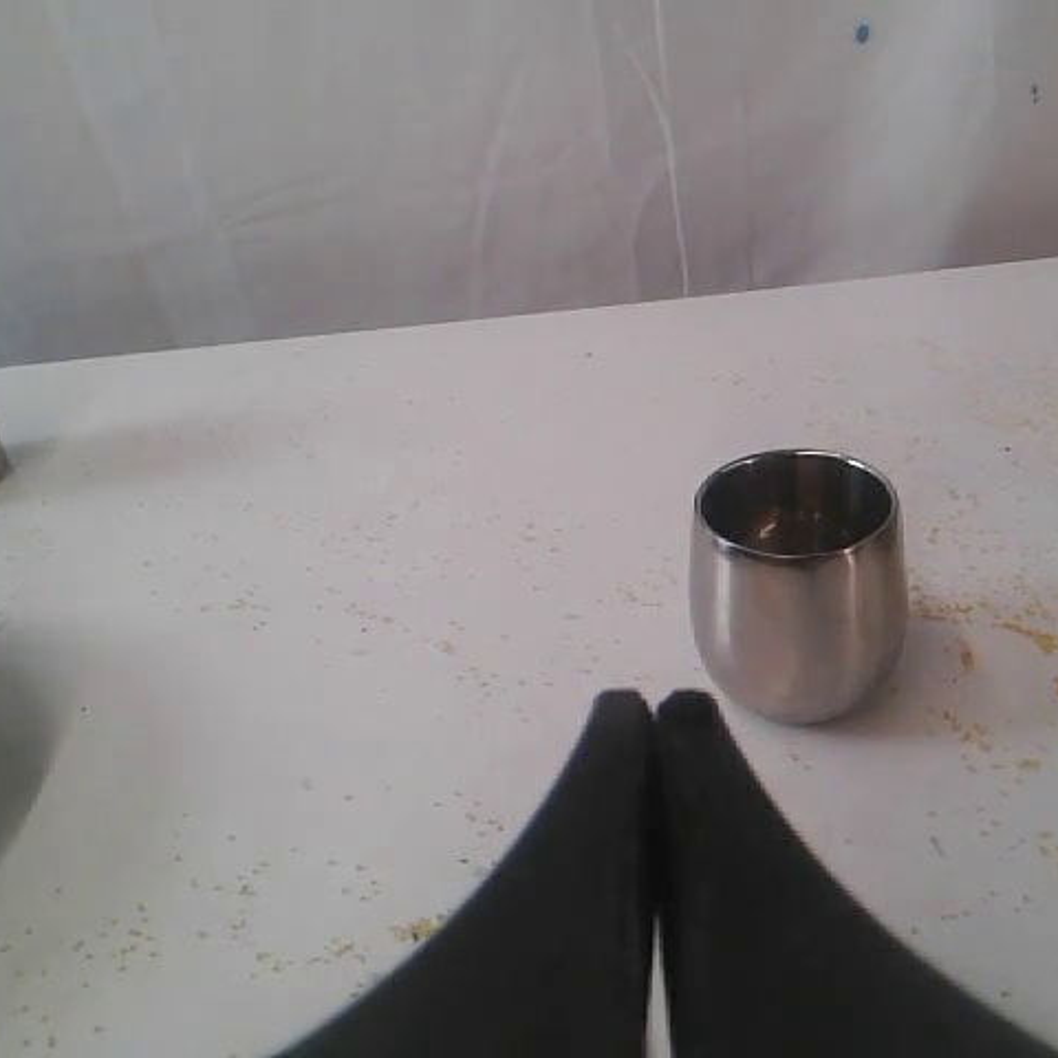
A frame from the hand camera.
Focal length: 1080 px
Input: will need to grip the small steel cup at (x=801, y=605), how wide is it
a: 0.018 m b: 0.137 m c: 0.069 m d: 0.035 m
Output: c
